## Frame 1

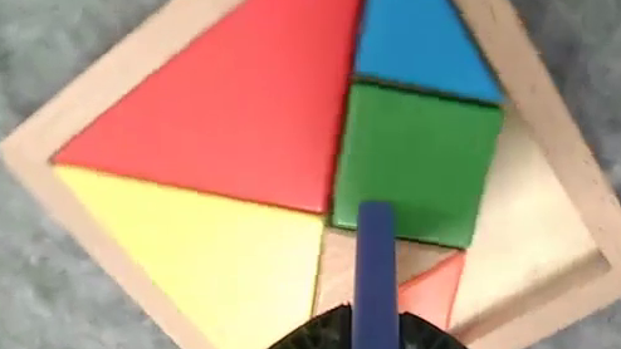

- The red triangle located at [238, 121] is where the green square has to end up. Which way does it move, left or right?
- Left
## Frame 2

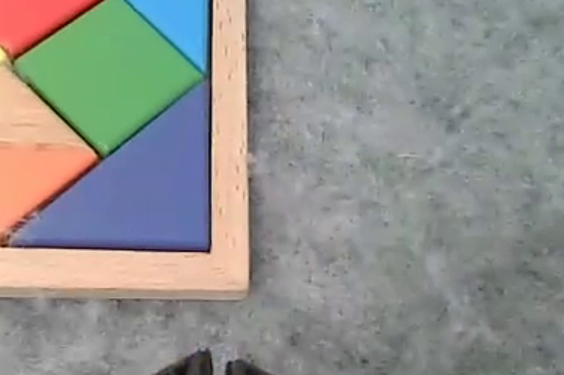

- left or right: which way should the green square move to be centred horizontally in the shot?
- Right
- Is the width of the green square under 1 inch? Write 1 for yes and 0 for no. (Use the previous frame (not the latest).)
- 0
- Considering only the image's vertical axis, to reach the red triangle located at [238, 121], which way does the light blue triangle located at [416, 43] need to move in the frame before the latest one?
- Down
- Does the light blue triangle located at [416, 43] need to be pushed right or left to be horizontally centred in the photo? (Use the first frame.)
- Left
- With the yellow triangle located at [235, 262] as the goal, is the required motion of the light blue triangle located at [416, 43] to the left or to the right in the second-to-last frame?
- Left
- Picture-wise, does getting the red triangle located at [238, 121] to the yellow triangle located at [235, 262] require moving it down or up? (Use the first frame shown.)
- Down
